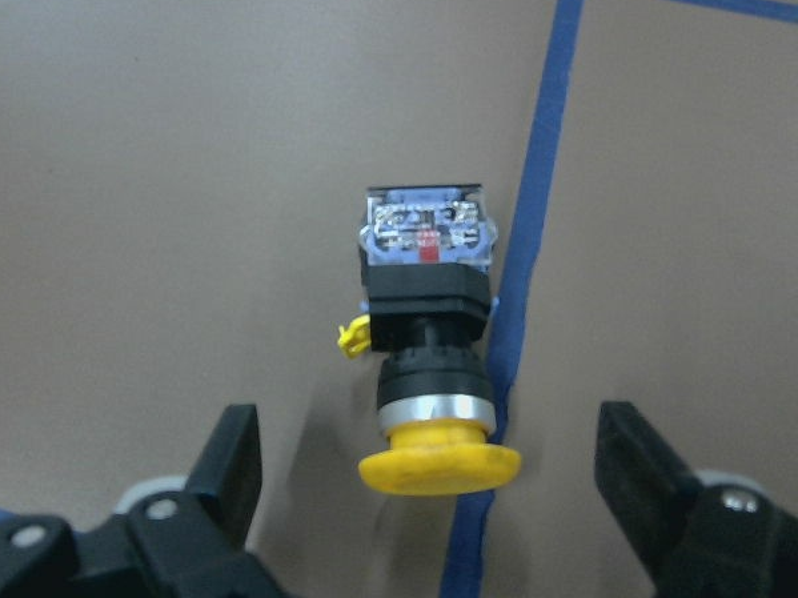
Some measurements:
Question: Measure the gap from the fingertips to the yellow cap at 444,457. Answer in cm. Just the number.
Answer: 2.3

